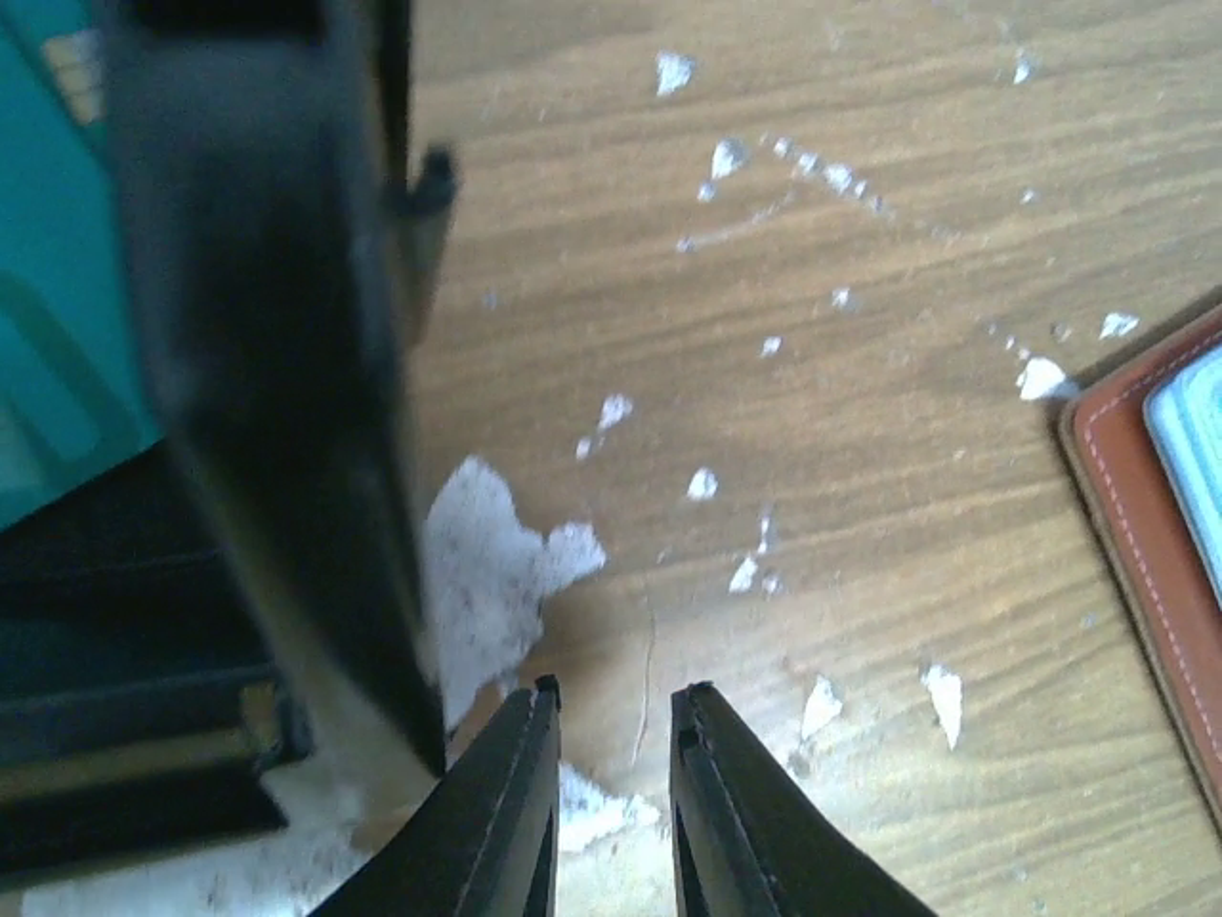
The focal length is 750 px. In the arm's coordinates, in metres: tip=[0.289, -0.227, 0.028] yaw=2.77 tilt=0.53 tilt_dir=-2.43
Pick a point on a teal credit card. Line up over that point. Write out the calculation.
Teal credit card: at (73, 411)
Going straight down, the gripper lands at: (582, 697)
Offset right in the picture ≈ -0.062 m
Offset up in the picture ≈ 0.041 m
Picture right, in the arm's axes = (cos(yaw), sin(yaw)) = (cos(2.77), sin(2.77)) = (-0.932, 0.363)
Picture up, in the arm's axes = (-sin(yaw), cos(yaw)) = (-0.363, -0.932)
Move = offset right · picture right + offset up · picture up = -0.062 · (-0.932, 0.363) + 0.041 · (-0.363, -0.932) = (0.043, -0.061) m
New position = tip + move = (0.289, -0.227) + (0.043, -0.061) = (0.332, -0.288) m
Distance to move = √(0.043² + (-0.061)²) = 0.075 m
Already lined up (within 0.02 m)? 0.075 ≥ 0.02, so no
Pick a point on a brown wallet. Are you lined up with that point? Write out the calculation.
Brown wallet: at (1104, 438)
Going straight down, the gripper lands at: (582, 697)
Offset right in the picture ≈ 0.092 m
Offset up in the picture ≈ 0.039 m
Picture right, in the arm's axes = (cos(yaw), sin(yaw)) = (cos(2.77), sin(2.77)) = (-0.932, 0.363)
Picture up, in the arm's axes = (-sin(yaw), cos(yaw)) = (-0.363, -0.932)
Move = offset right · picture right + offset up · picture up = 0.092 · (-0.932, 0.363) + 0.039 · (-0.363, -0.932) = (-0.100, -0.003) m
New position = tip + move = (0.289, -0.227) + (-0.100, -0.003) = (0.189, -0.230) m
Distance to move = √((-0.100)² + (-0.003)²) = 0.100 m
Lined up (within 0.02 m)? 0.100 ≥ 0.02, so no
